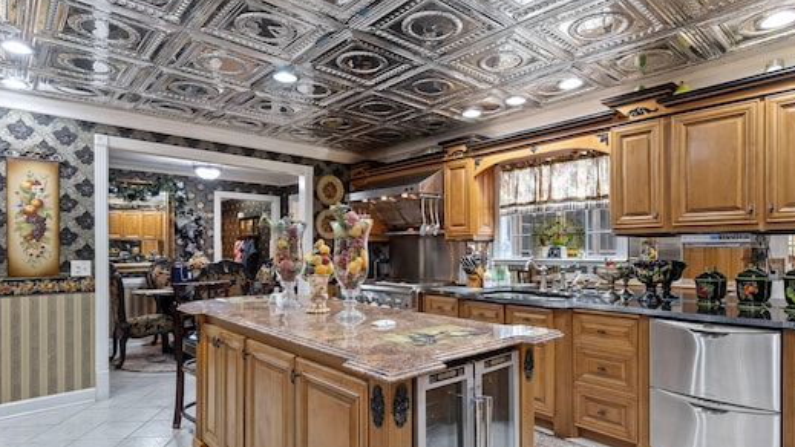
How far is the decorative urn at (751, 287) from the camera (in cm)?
279.5
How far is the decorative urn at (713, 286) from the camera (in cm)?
298.2
